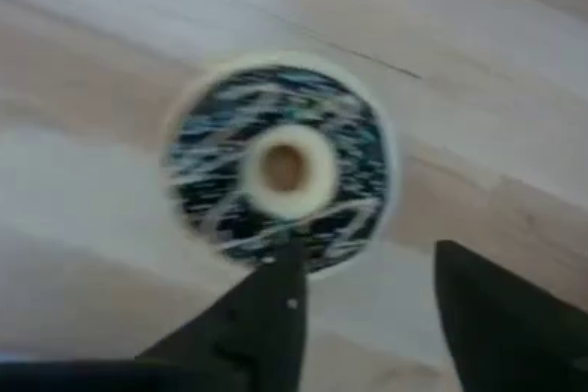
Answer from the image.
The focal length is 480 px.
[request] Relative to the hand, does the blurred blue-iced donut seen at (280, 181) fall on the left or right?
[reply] Left, no doubt.
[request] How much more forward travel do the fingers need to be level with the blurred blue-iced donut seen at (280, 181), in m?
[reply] 0.056 metres forward.
